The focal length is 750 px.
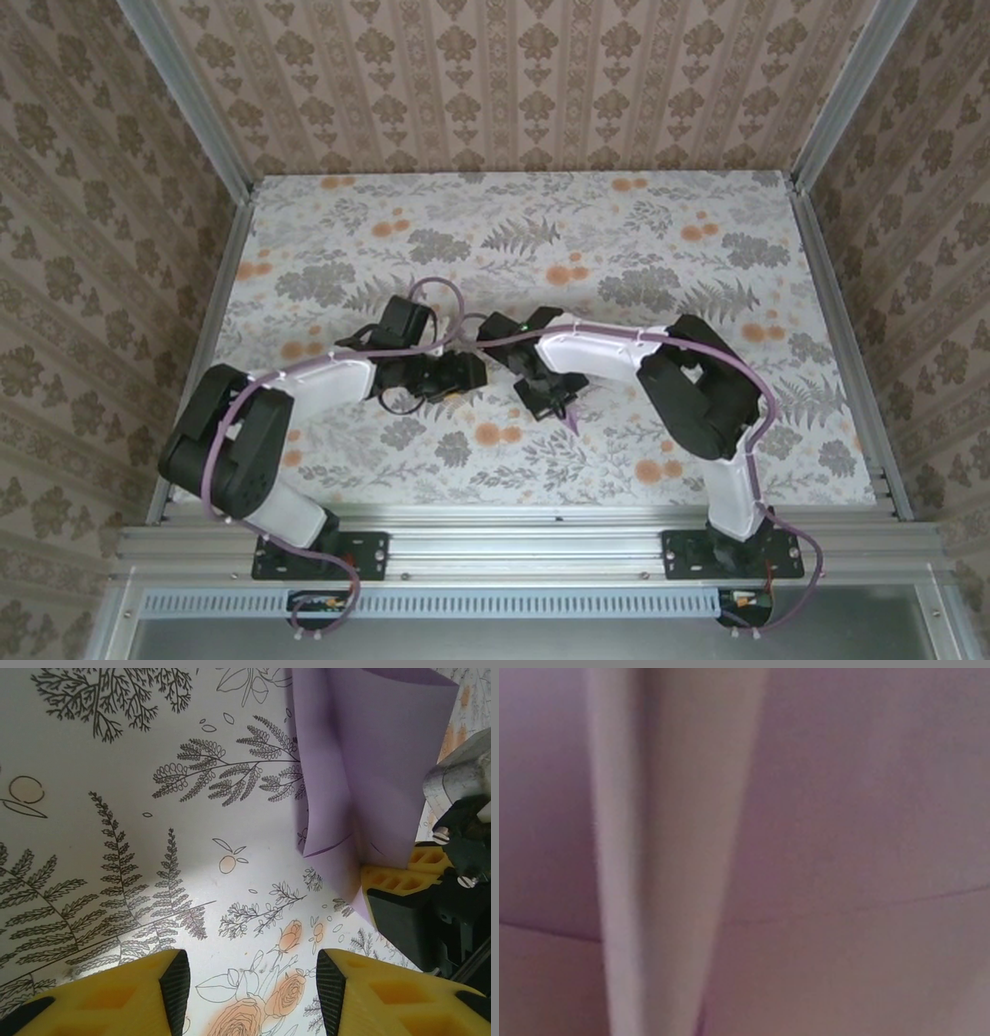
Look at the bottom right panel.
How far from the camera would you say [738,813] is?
0.252 feet

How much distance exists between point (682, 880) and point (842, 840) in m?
0.02

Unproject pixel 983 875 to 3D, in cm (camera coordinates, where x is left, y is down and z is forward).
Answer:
(-2.7, 0.3, 9.1)

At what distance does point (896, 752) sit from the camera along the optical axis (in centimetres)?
8.2

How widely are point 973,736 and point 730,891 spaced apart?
31mm

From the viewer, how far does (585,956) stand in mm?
75

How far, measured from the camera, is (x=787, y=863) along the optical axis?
0.266ft

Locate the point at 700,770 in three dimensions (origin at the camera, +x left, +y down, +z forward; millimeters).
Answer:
(5, -8, 73)

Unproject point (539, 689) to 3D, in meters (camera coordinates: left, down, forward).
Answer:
(0.018, -0.014, 0.065)

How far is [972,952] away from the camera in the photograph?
9.5 cm

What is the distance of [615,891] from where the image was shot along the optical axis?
7.4cm

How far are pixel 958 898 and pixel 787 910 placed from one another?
22mm

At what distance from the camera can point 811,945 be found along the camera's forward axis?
0.09m

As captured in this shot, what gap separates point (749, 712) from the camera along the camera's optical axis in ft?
0.24

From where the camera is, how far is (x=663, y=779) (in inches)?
2.83

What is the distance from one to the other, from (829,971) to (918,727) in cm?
2.9
